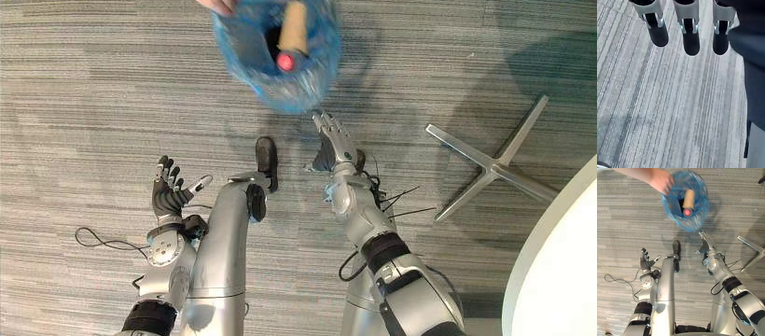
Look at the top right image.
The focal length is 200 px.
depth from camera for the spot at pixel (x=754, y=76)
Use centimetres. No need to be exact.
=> It's about 6 centimetres away.
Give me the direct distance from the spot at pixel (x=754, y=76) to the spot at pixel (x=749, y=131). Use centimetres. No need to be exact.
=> About 3 centimetres.
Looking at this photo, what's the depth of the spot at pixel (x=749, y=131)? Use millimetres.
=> Roughly 75 millimetres from the viewpoint.
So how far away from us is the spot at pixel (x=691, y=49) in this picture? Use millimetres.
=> The spot at pixel (x=691, y=49) sits about 213 millimetres away.
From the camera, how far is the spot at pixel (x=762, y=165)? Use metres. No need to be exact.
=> The depth is 0.07 metres.
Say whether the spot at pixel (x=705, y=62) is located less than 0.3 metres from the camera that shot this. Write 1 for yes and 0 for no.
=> 0
